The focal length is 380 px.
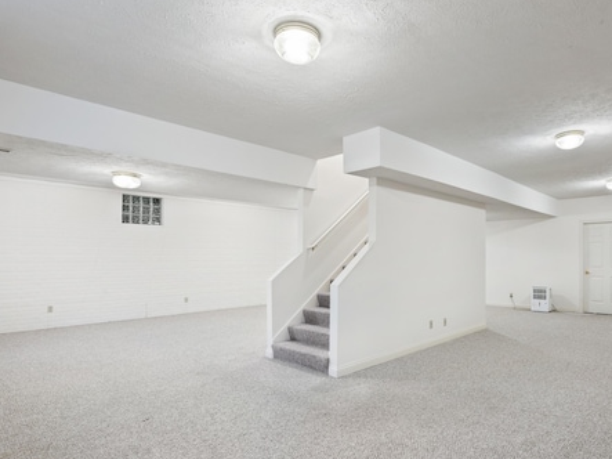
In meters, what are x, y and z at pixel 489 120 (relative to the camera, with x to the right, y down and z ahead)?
(1.75, -1.03, 3.58)

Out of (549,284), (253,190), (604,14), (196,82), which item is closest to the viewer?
(604,14)

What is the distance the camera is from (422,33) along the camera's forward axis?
223cm

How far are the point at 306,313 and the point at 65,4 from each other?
13.0 feet

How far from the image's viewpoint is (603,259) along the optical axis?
25.3 ft

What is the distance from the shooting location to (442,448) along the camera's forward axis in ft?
7.69

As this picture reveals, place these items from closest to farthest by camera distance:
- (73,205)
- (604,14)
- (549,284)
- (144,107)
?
(604,14) < (144,107) < (73,205) < (549,284)

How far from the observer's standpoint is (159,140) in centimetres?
391

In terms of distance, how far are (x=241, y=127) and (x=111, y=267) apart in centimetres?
448

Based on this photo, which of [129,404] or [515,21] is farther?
[129,404]

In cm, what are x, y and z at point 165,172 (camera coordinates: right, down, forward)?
(-164, -67, 467)

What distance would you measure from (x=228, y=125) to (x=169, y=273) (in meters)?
4.70

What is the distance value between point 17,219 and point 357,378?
570 centimetres

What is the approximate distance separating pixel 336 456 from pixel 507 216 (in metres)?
7.85

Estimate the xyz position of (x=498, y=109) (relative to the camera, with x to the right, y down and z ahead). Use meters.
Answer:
(1.70, -1.05, 3.31)

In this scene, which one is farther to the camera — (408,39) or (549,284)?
(549,284)

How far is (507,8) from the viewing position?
197 cm

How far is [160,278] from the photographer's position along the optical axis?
25.2ft

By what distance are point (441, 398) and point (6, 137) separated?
4188mm

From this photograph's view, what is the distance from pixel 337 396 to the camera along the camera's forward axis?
10.9ft

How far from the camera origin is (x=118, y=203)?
23.7ft

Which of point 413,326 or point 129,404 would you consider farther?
point 413,326

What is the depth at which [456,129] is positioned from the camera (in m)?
3.83
